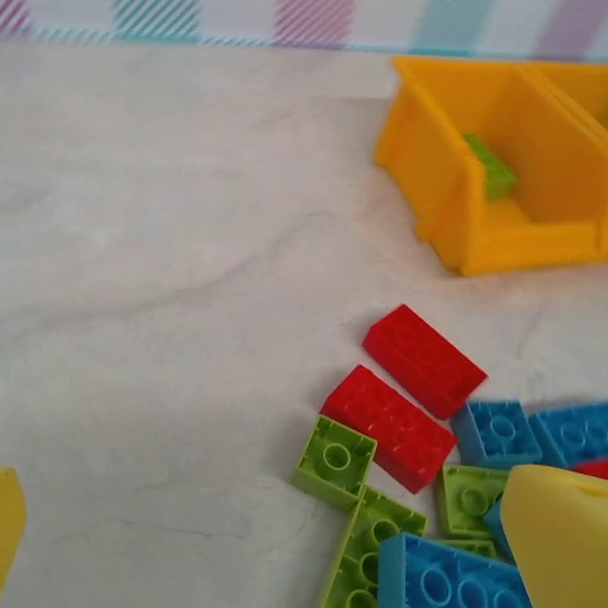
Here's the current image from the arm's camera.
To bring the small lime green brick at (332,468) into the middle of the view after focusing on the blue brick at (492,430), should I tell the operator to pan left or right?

left

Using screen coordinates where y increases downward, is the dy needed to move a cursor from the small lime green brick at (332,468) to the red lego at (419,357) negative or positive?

negative

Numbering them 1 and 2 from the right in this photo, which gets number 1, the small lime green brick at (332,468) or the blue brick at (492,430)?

the blue brick

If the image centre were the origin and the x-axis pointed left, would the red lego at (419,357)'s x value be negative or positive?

negative

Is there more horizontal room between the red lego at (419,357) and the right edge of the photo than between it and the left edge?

no

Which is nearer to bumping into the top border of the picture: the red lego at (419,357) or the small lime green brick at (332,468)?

the red lego

